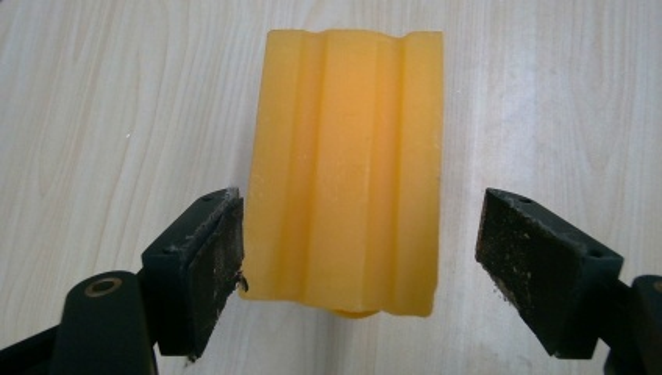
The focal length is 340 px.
What is the distance between the camera and the orange block? [m] Roughly is fine. Use a full sentence.
=> The orange block sits 0.12 metres from the camera.
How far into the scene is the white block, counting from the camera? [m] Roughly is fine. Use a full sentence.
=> I can't find the white block in this picture.
Is the point at 464,103 less than 0.11 metres from the camera?
=> No.
What distance separates the point at 8,233 from the camera? [m] Roughly is fine. Use a full sentence.
=> Judging by eye, the point at 8,233 is 0.23 metres from the camera.
